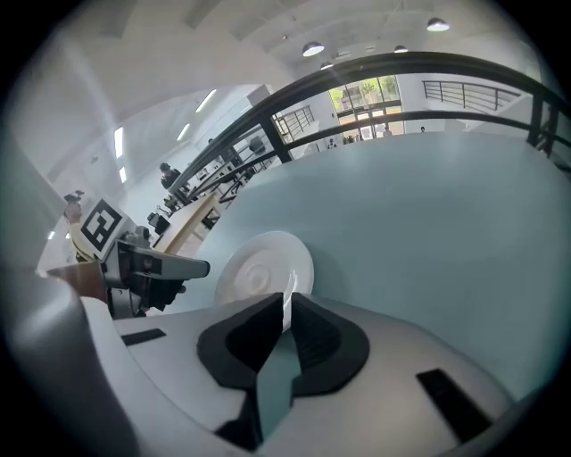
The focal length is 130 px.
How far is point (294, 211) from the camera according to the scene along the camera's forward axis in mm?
264

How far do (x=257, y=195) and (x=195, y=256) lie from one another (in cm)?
26.1

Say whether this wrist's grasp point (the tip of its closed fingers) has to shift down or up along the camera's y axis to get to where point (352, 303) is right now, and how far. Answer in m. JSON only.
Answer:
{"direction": "down", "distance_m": 0.024}

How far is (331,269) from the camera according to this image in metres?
0.15

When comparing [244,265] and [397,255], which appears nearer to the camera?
[397,255]

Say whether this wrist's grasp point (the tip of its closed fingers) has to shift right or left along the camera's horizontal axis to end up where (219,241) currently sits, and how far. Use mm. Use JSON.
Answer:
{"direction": "left", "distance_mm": 172}

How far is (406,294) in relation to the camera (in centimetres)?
9.8

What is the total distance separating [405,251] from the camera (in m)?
0.12

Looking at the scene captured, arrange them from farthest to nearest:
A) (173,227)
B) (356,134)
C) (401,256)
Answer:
(356,134) → (173,227) → (401,256)

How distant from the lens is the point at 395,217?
6.12 inches

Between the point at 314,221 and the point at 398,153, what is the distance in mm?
265

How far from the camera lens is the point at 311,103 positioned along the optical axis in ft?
14.77

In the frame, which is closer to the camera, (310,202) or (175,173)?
(310,202)

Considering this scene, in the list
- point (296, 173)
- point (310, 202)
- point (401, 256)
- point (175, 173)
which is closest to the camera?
point (401, 256)

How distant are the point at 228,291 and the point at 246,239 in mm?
116

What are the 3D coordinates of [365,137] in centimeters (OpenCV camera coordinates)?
(364.7, -424.3, 511.1)

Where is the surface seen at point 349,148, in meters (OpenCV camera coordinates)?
(0.185, -0.237, 0.351)

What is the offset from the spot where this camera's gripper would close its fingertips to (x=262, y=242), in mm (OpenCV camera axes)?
(-34, -28, 116)

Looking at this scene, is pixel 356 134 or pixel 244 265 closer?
pixel 244 265

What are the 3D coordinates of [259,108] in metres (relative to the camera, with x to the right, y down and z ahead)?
(-0.122, -0.512, 0.463)

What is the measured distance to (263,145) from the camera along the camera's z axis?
9.316 ft

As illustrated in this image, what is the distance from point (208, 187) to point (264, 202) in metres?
0.99

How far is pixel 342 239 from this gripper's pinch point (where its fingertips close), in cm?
11.2

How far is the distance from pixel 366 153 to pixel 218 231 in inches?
18.04

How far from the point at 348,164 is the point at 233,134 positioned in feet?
2.03

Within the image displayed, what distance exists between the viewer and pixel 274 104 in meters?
0.44

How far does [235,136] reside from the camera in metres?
0.60
